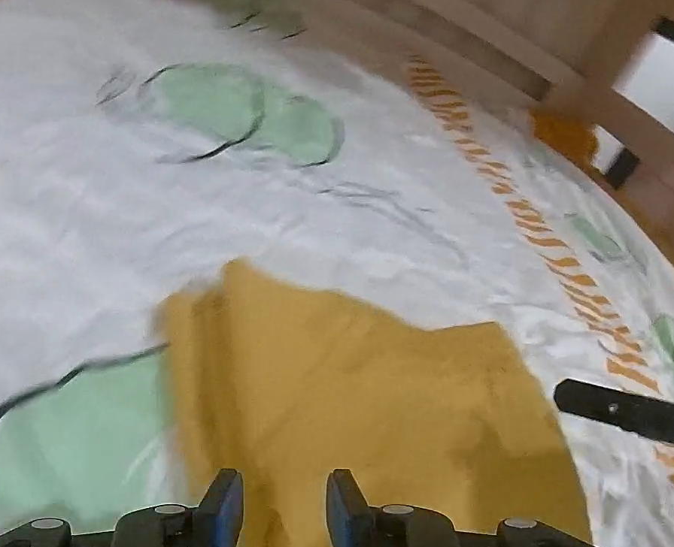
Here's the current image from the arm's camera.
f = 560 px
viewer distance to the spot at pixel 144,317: 30.5 centimeters
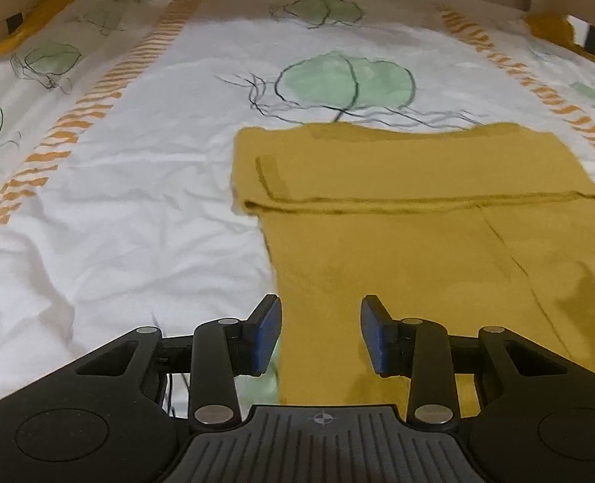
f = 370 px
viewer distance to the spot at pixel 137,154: 42.3 centimeters
